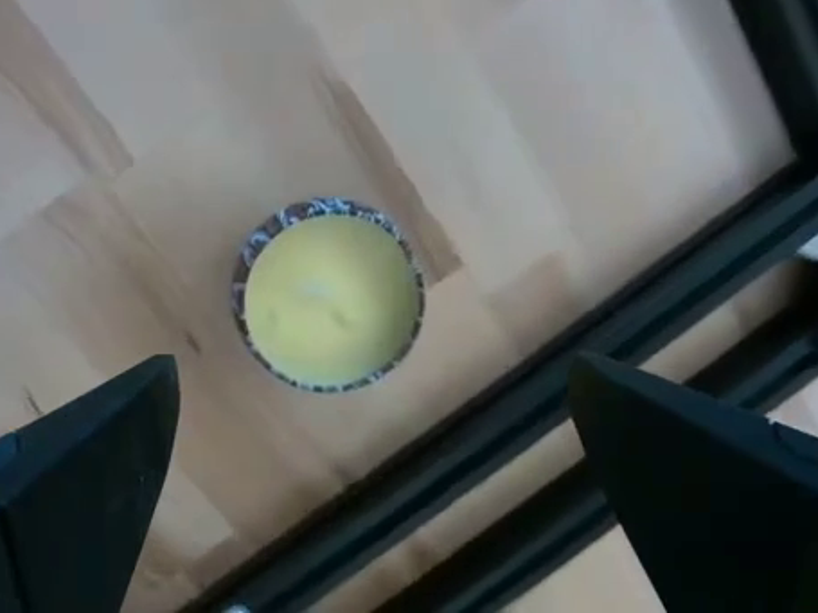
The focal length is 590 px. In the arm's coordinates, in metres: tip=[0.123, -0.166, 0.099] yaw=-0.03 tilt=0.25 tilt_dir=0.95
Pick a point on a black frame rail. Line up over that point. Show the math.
Black frame rail: pixel (806, 344)
Where the gripper would land: (332, 310)
Gap right in the picture ≈ 0.193 m
Gap up in the picture ≈ -0.021 m
Picture right, in the arm's axes = (cos(yaw), sin(yaw)) = (cos(-0.03), sin(-0.03)) = (1.000, -0.030)
Picture up, in the arm's axes = (-sin(yaw), cos(yaw)) = (0.030, 1.000)
Move = gap right × picture right + gap up × picture up = 0.193 × (1.000, -0.030) + (-0.021) × (0.030, 1.000) = (0.192, -0.027) m
Target = tip + move = (0.123, -0.166) + (0.192, -0.027) = (0.315, -0.193) m
Distance to move = √(0.192² + (-0.027)²) = 0.194 m
Lined up to begin with (within 0.02 m)? 0.194 ≥ 0.02, so no
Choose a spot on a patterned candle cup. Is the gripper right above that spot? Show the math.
Patterned candle cup: pixel (326, 277)
Where the gripper would land: (332, 310)
Gap right in the picture ≈ -0.002 m
Gap up in the picture ≈ 0.010 m
Picture right, in the arm's axes = (cos(yaw), sin(yaw)) = (cos(-0.03), sin(-0.03)) = (1.000, -0.030)
Picture up, in the arm's axes = (-sin(yaw), cos(yaw)) = (0.030, 1.000)
Move = gap right × picture right + gap up × picture up = -0.002 × (1.000, -0.030) + 0.010 × (0.030, 1.000) = (-0.002, 0.010) m
Target = tip + move = (0.123, -0.166) + (-0.002, 0.010) = (0.121, -0.156) m
Distance to move = √((-0.002)² + 0.010²) = 0.010 m
Lined up (within 0.02 m)? 0.010 < 0.02, so yes
